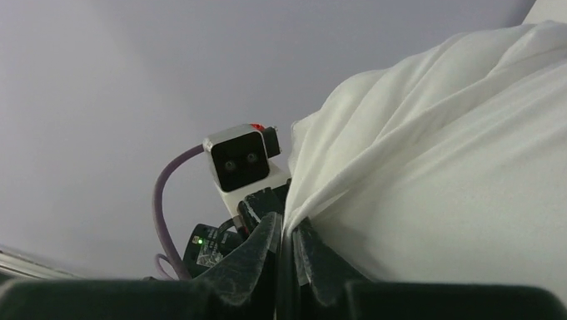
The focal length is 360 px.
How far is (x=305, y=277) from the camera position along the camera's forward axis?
0.260 ft

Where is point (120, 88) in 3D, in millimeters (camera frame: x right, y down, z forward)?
(-325, -142, 713)

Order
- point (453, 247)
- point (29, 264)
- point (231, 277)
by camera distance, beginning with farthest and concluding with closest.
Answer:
point (29, 264) → point (453, 247) → point (231, 277)

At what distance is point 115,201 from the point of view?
0.82m

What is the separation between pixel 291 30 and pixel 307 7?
4.8 cm

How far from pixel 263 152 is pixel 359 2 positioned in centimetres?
49.1

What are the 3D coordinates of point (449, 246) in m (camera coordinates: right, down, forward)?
(0.059, 0.031, 0.122)

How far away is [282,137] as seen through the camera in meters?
0.75

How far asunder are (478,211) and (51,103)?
831 mm

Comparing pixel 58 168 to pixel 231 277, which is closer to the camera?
pixel 231 277

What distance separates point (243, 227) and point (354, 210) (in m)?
0.14

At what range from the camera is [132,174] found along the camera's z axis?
789 mm

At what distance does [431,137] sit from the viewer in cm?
13.6

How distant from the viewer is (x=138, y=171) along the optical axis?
785mm

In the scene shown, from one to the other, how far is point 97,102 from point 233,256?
745 millimetres

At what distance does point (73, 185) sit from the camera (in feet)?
2.65

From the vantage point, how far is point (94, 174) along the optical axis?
0.79m

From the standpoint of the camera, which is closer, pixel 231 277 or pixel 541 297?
pixel 541 297

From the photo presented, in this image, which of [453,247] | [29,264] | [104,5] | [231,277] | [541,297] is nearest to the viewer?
[541,297]

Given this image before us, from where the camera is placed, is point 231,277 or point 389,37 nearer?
point 231,277

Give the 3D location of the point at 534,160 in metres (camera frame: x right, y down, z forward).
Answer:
(0.089, 0.000, 0.122)

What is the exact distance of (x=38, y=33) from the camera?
67.9cm

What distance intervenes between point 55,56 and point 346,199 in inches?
30.00
